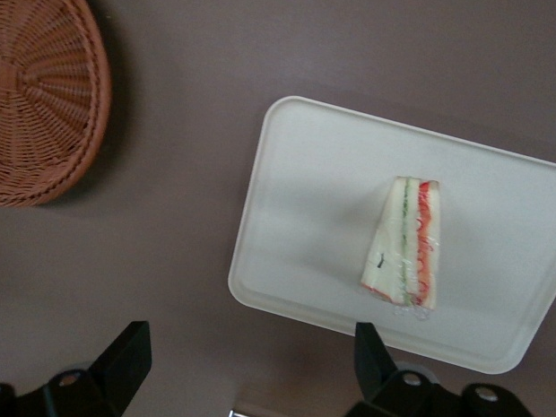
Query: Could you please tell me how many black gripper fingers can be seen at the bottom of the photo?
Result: There are two black gripper fingers.
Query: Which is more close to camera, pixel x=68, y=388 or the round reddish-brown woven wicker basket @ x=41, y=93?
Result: pixel x=68, y=388
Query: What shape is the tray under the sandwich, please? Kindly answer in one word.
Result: Rectangular
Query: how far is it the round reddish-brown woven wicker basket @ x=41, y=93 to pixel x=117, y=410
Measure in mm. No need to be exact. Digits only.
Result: 420
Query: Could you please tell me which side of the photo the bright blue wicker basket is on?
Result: The wicker basket is reddish-brown rather than blue, and it is on the left side.
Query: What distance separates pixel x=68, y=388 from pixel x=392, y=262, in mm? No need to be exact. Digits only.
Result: 345
